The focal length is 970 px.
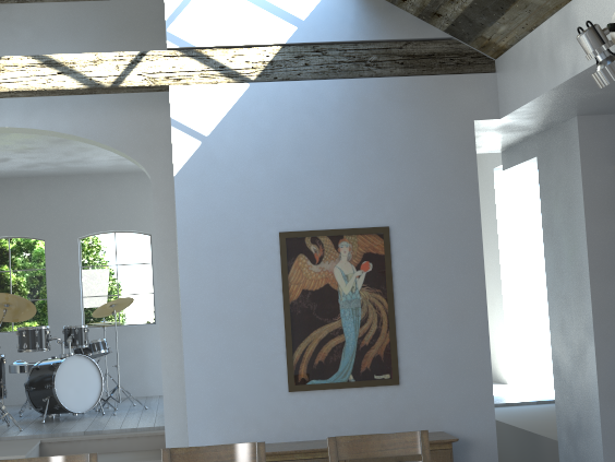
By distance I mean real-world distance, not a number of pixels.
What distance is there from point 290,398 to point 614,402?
2.18 metres

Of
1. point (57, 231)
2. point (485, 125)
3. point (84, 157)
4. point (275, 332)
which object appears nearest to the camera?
point (275, 332)

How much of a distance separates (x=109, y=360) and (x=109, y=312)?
1719mm

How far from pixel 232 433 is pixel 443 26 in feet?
9.94

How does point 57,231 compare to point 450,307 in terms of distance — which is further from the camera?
point 57,231

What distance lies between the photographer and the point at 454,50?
21.8 ft

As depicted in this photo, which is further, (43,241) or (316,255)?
(43,241)

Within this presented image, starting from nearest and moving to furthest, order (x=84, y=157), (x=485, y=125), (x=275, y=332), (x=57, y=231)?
(x=275, y=332) < (x=485, y=125) < (x=84, y=157) < (x=57, y=231)

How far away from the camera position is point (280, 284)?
250 inches

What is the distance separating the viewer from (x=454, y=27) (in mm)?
6501

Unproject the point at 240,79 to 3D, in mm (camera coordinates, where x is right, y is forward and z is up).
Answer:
(-448, 6441, 1008)

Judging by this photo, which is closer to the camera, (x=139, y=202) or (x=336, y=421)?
(x=336, y=421)

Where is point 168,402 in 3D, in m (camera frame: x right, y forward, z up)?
(-1.08, 7.43, -1.33)

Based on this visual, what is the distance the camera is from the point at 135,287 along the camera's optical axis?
12651 mm

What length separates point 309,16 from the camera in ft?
21.4

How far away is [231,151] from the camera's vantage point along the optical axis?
6.38m

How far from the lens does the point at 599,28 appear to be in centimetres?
481

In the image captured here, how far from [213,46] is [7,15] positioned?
2092mm

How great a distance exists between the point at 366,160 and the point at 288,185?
555 mm

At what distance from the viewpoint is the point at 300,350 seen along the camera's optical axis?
6.33 metres

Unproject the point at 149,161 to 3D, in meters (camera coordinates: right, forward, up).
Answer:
(-1.24, 7.57, 0.55)

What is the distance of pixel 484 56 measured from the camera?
669cm

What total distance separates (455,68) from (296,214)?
148cm
